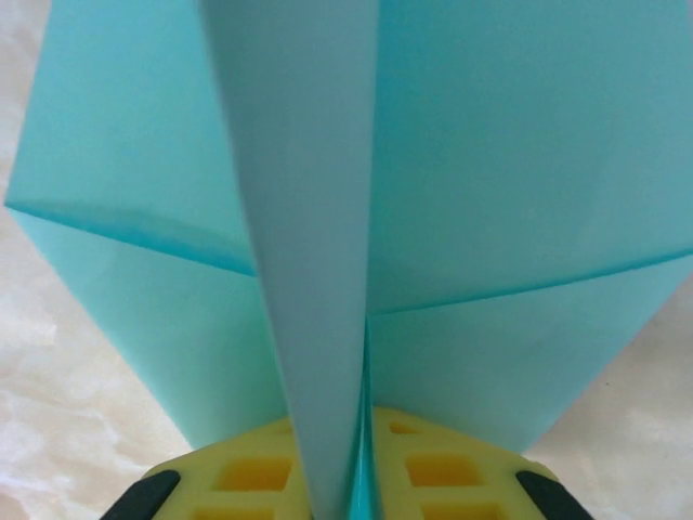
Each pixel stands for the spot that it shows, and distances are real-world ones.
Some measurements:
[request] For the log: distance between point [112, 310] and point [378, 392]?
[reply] Roughly 0.059 m
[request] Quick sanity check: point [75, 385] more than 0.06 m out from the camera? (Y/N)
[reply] Y
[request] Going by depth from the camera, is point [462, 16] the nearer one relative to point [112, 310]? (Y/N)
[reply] Y
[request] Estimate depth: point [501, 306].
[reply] Roughly 0.082 m
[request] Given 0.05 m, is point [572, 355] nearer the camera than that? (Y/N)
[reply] N
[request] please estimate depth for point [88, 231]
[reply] Roughly 0.085 m
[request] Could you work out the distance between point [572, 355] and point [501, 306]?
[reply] Roughly 0.019 m
